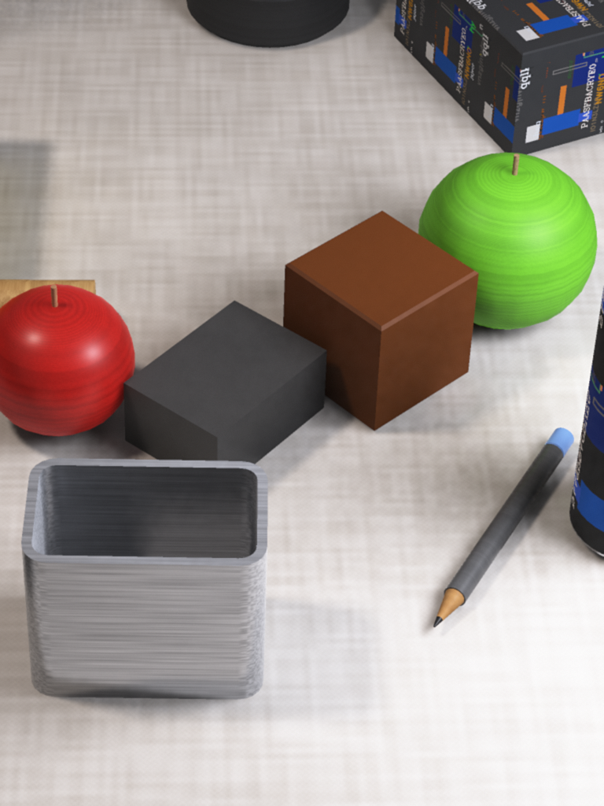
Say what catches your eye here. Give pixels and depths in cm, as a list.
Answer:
- block [226, 390]: 96.2 cm
- pen [504, 523]: 94.2 cm

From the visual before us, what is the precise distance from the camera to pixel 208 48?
1.217m

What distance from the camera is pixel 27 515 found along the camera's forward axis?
845 millimetres

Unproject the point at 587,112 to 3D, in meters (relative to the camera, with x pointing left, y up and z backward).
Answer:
(-0.145, 0.147, -1.154)

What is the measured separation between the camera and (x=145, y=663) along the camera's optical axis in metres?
0.864

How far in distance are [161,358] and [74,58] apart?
11.35 inches

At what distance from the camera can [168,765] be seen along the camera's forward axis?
2.800 feet

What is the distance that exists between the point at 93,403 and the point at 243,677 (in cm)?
15.0

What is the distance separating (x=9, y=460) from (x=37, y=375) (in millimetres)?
49

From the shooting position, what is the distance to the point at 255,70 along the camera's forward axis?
120.3cm

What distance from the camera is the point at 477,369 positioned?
3.373 feet

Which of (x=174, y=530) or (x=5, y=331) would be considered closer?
(x=174, y=530)

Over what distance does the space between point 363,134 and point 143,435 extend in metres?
0.261

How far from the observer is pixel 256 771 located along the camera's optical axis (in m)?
0.853

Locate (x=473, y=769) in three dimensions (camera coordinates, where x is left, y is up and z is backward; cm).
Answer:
(-6.4, -13.8, -85.7)

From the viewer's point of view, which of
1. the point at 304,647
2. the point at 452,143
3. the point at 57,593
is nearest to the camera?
the point at 57,593

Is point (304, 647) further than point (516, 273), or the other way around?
point (516, 273)

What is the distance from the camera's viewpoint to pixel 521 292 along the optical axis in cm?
100.6
